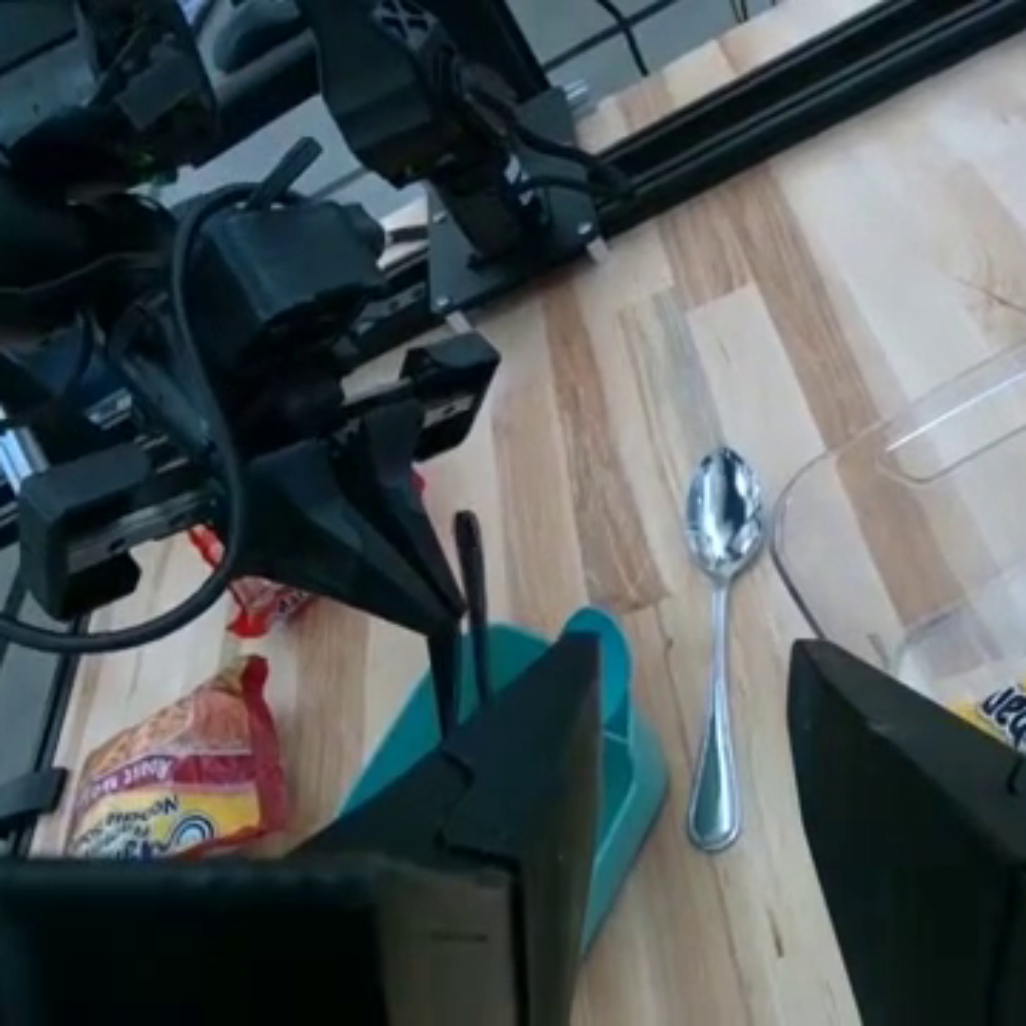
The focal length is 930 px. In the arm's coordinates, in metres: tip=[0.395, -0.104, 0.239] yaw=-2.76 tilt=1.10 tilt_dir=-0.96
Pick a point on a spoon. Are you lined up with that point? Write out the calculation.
Spoon: pixel (722, 488)
Going straight down, the gripper lands: below the picture
Error right in the picture ~ -0.057 m
Error up in the picture ~ 0.231 m
Picture right, in the arm's axes = (cos(yaw), sin(yaw)) = (cos(-2.76), sin(-2.76)) = (-0.928, -0.372)
Picture up, in the arm's axes = (-sin(yaw), cos(yaw)) = (0.372, -0.928)
Move = error right * picture right + error up * picture up = -0.057 * (-0.928, -0.372) + 0.231 * (0.372, -0.928) = (0.139, -0.193) m
Goal = tip + move = (0.395, -0.104) + (0.139, -0.193) = (0.534, -0.297) m
Length of the move = sqrt(0.139**2 + (-0.193)**2) = 0.238 m
Lined up (within 0.02 m)? 0.238 >= 0.02, so no
